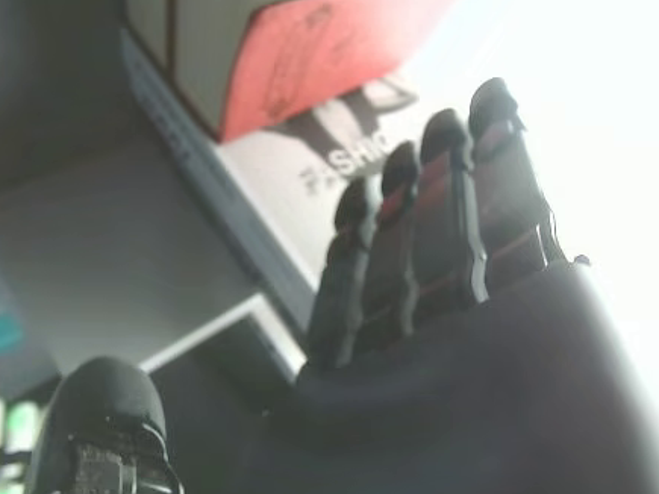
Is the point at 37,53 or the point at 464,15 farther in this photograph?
the point at 464,15

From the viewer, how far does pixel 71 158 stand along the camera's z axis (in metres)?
0.42

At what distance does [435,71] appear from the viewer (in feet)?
1.72

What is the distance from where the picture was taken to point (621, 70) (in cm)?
39.7

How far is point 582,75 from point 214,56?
0.32m

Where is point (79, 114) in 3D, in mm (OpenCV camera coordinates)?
(-183, -97, 381)

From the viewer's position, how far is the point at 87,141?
410 millimetres

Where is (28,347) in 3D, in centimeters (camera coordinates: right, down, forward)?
(-39.0, 13.1, 66.2)

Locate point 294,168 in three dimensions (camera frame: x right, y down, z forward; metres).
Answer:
(-0.022, -0.050, 0.322)

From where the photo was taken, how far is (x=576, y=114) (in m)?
0.44

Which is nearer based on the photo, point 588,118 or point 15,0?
point 15,0

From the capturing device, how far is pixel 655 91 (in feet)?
1.27

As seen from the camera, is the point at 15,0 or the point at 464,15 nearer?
the point at 15,0

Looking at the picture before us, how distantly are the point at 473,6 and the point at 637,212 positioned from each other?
241 millimetres

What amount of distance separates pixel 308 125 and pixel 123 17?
0.13 m

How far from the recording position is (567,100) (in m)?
0.44

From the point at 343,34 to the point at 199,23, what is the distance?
7.4 centimetres

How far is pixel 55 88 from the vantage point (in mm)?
350

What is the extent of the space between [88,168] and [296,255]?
9.05 inches

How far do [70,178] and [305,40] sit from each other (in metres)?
0.25

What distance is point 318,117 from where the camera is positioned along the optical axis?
0.35 m
